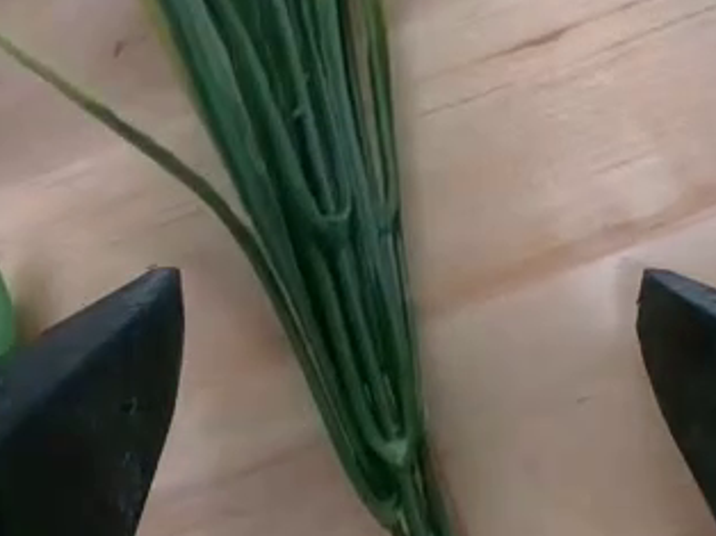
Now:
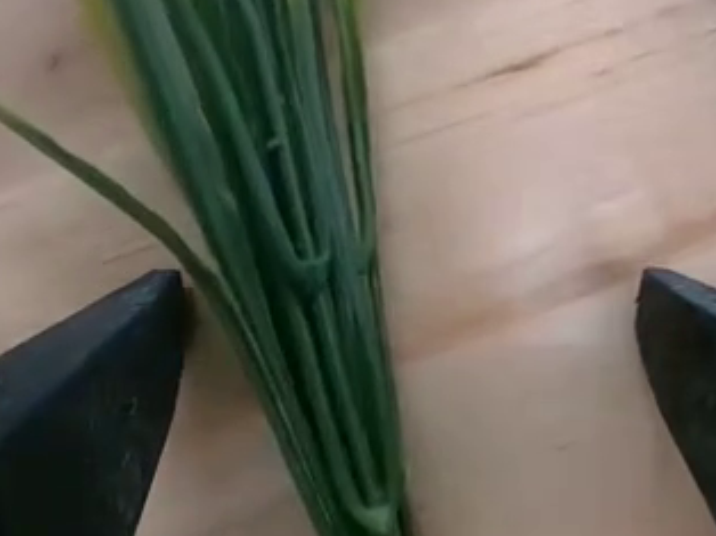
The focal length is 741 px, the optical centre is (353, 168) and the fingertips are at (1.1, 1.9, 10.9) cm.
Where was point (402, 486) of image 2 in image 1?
[421, 428]
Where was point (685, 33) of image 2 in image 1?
[704, 3]
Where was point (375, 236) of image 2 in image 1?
[398, 197]
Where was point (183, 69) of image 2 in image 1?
[219, 50]
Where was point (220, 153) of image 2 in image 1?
[251, 124]
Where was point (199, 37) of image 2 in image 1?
[233, 21]
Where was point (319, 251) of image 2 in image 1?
[340, 210]
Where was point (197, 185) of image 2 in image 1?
[232, 153]
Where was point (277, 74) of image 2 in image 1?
[301, 52]
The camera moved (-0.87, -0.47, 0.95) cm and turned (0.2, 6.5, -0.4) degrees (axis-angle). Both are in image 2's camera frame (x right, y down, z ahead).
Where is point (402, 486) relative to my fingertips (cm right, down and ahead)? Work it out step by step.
Same point in image 1: (421, 428)
Lens distortion: small
With the camera's turn undone = (421, 428) rotated by (-0.2, -6.5, 0.4) degrees = (335, 430)
Disparity in x = 335 - 402 = -67 px
Pixels from centre = 335 - 353 = -18 px
Depth = (focal length * move right - pixels from centre * move ahead) / disparity = (741 * (-0.87) - (-18) * 0.95) / (-67) = (-644.67 - (-17.1)) / (-67) = -627.57 / (-67) = 9.4 cm
Right of the camera = (x - centre x) * depth / focal length = (402 - 353) * 9.4 / 741 = 0.6 cm
Down from the camera = (y - centre y) * depth / focal length = (486 - 168) * 9.4 / 741 = 4.0 cm
From the fingertips = (right, down, depth) - fingertips = (0.6, 4.0, 9.4) - (1.1, 1.9, 10.9) = (-0.5, 2.1, -1.5) cm
Between the fingers? maybe
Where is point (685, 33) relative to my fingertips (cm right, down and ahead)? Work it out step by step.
Same point in image 1: (704, 3)
Lens distortion: small
With the camera's turn undone = (704, 3) rotated by (-0.2, -6.5, 0.4) degrees = (607, 15)
Disparity in x = 607 - 685 = -78 px
Pixels from centre = 607 - 353 = 254 px
Depth = (focal length * move right - pixels from centre * move ahead) / disparity = (741 * (-0.87) - 254 * 0.95) / (-78) = (-644.67 - 241.3) / (-78) = -885.97 / (-78) = 11.4 cm
Right of the camera = (x - centre x) * depth / focal length = (685 - 353) * 11.4 / 741 = 5.1 cm
Down from the camera = (y - centre y) * depth / focal length = (33 - 168) * 11.4 / 741 = -2.1 cm
From the fingertips = (right, down, depth) - fingertips = (5.1, -2.1, 11.4) - (1.1, 1.9, 10.9) = (4.0, -4.0, 0.5) cm
Between the fingers? no
